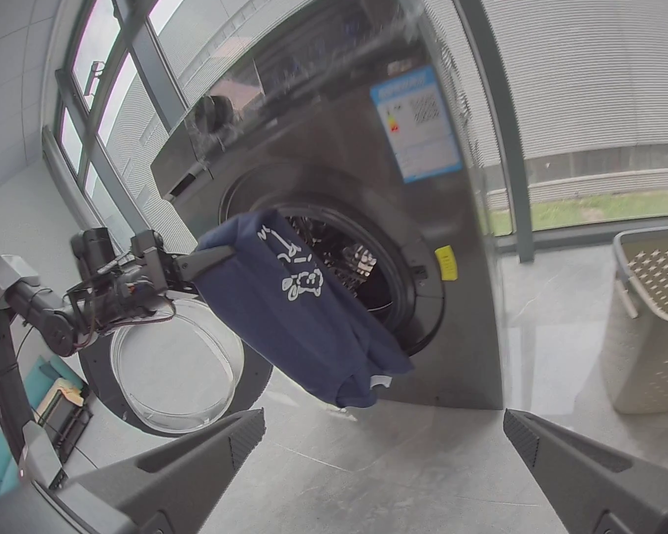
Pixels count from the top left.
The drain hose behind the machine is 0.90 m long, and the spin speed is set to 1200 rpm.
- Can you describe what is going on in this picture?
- A robot arm is holding up a dark blue garment with white markings in front of an open, dark grey front-loading machine. A light-coloured plastic basket stands on the right, and large windows are behind the machine. Two dark gripper jaws show at the bottom of the view.
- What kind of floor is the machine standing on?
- It stands on a pale, shiny floor that looks tiled.
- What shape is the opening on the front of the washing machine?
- The opening is round.
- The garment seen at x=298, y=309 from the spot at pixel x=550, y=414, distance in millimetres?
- 631 mm
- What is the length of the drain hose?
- 0.90 m
